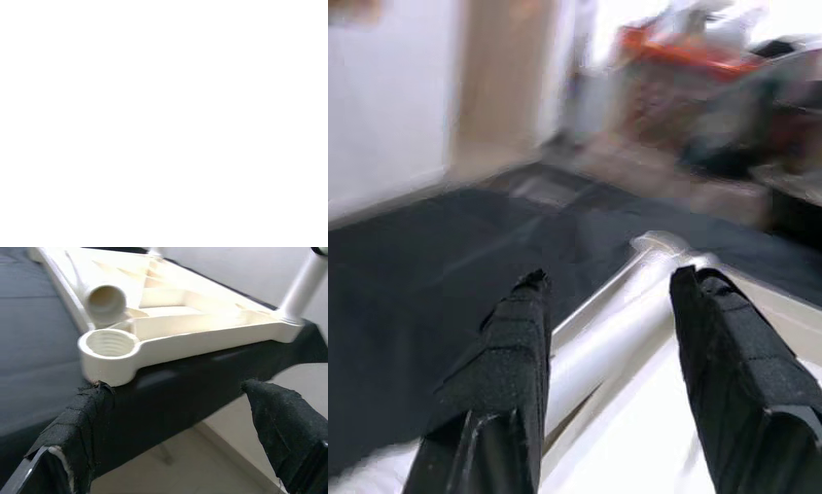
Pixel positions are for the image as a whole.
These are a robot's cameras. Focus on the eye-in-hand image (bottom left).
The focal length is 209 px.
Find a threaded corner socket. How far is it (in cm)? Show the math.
Pixel: (109, 345)
Edges: (80, 357), (134, 357)
Apparent size = 134 − 80 = 54 px
Physical size ≈ 5.3 cm
Distance = focal length × physical size / apparent size = 209 × 5.3 / 54 = 20.5 cm
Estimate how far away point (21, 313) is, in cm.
30.7
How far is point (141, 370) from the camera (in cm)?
24.7
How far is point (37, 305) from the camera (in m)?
0.337
